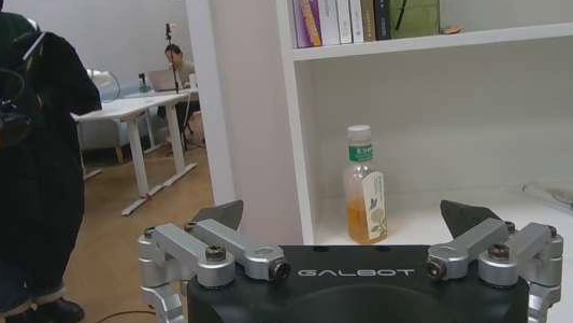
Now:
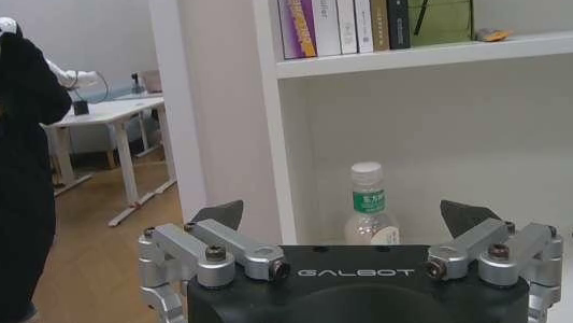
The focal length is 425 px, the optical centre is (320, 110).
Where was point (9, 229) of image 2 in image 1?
[44, 207]
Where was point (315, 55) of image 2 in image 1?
[321, 44]
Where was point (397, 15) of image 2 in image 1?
[381, 15]
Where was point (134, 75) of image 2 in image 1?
[141, 75]
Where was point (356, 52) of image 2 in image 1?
[351, 42]
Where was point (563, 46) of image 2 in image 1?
[498, 37]
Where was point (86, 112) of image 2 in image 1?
[99, 108]
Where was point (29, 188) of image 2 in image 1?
[61, 171]
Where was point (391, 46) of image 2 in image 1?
[377, 38]
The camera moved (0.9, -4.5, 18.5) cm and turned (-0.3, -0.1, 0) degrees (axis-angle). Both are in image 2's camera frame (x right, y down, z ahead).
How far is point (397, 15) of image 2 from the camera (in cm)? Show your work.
In image 1: (381, 15)
Lens distortion: small
Without the rotation = (381, 15) rotated by (0.3, 0.1, 0) degrees = (382, 13)
Shift in x = 382 - 397 = -15 px
Pixels from centre = 382 - 320 = 62 px
Depth = (focal length × move right - pixels from centre × move ahead) / shift = (425 × 0.9 - 62 × 18.5) / (-15) = (382.5 - 1147) / (-15) = -764.5 / (-15) = 51.0 cm
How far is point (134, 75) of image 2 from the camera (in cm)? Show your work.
In image 1: (141, 75)
Lens distortion: small
Without the rotation = (141, 75) rotated by (0.3, 0.1, 0) degrees = (142, 73)
Shift in x = 142 - 134 = 8 px, too small to triangulate
Depth ≈ 455.0 cm
